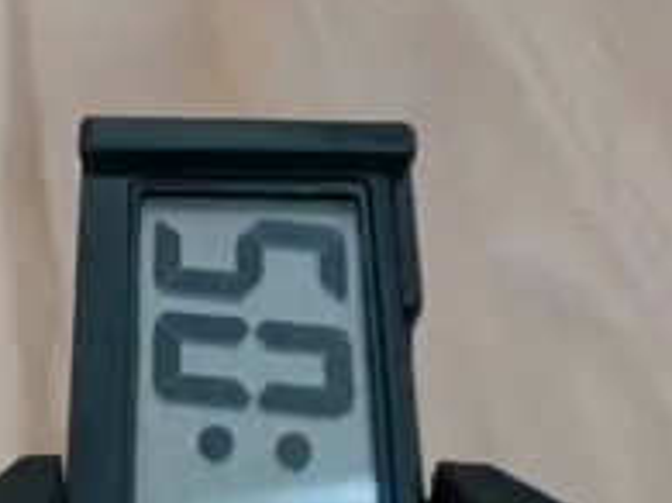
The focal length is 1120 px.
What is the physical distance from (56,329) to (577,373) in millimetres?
104

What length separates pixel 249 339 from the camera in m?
0.098

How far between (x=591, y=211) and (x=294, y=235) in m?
0.164

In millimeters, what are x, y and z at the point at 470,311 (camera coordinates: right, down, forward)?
(26, 13, 236)

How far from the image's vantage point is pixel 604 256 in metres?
0.248

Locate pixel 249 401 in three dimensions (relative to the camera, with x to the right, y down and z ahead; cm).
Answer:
(-0.8, 1.3, 9.6)

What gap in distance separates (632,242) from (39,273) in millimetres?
126

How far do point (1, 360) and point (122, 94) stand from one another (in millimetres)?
78

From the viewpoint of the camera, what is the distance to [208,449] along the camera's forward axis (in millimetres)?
93

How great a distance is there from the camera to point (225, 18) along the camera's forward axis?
0.934ft

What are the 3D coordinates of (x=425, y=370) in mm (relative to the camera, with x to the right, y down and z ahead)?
(16, 24, 226)

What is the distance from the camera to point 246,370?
3.82 inches

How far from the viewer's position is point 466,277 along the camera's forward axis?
242mm

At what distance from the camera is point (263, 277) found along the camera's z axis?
3.97 inches

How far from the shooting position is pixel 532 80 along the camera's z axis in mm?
280

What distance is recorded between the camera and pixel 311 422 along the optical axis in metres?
0.096
